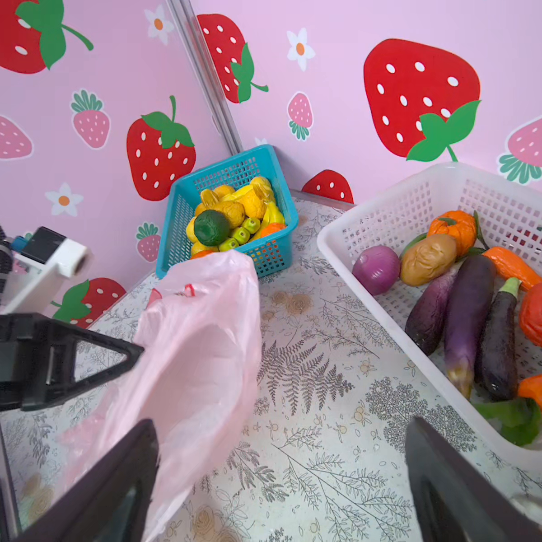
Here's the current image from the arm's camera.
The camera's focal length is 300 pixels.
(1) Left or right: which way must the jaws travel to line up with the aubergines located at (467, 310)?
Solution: Right
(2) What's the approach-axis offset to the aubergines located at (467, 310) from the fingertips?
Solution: Approximately 0.242 m
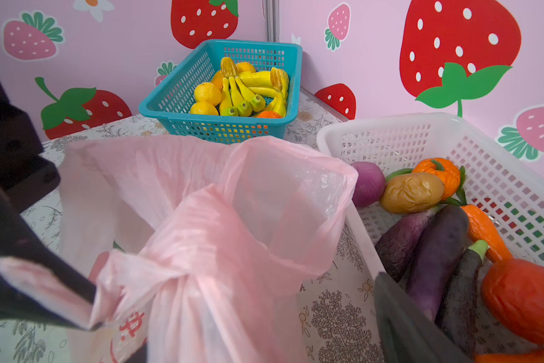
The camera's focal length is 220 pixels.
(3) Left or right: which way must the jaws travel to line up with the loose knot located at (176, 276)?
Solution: Left
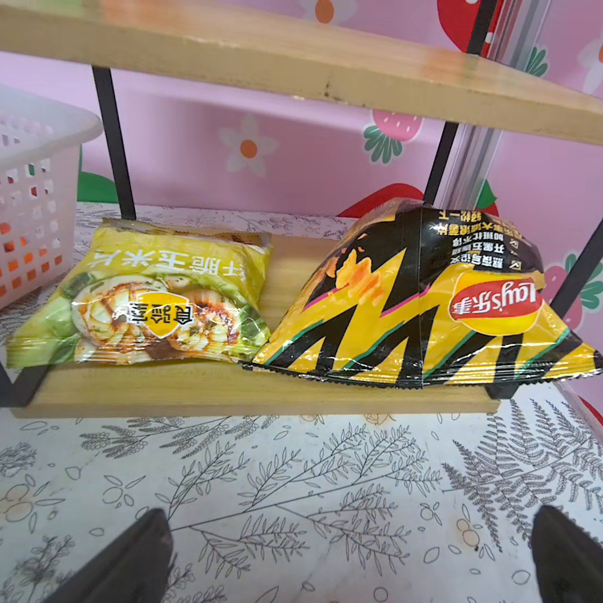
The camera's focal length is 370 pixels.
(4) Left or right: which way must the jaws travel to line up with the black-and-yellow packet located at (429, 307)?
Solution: Right
